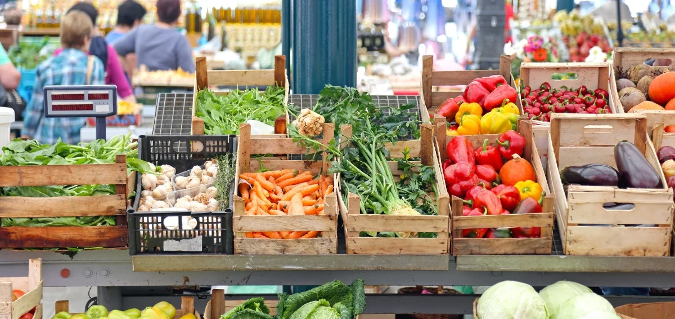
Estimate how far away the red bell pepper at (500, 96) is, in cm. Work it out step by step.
Opposite edges: (483, 104), (517, 93)
Actual span: about 17.8 cm
Span in pixels = sqrt((517 - 483)^2 + (104 - 93)^2) = 36 px
Focal length: about 670 px
Distance from the camera = focal length * actual span / span in pixels = 670 * 17.8 / 36 = 331.3 cm
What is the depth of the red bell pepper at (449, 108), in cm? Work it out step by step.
Opposite edges: (462, 95), (446, 119)
Actual span: about 14.7 cm
Span in pixels = sqrt((462 - 446)^2 + (119 - 95)^2) = 29 px
Distance from the camera = focal length * actual span / span in pixels = 670 * 14.7 / 29 = 339.6 cm
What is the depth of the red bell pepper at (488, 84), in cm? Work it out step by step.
Opposite edges: (472, 81), (502, 76)
Actual span: about 16.1 cm
Span in pixels = sqrt((502 - 472)^2 + (81 - 76)^2) = 30 px
Distance from the camera = focal length * actual span / span in pixels = 670 * 16.1 / 30 = 359.6 cm
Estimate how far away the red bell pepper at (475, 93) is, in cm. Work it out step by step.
Opposite edges: (466, 86), (486, 96)
Actual span: about 11.6 cm
Span in pixels = sqrt((486 - 466)^2 + (96 - 86)^2) = 22 px
Distance from the camera = focal length * actual span / span in pixels = 670 * 11.6 / 22 = 353.3 cm
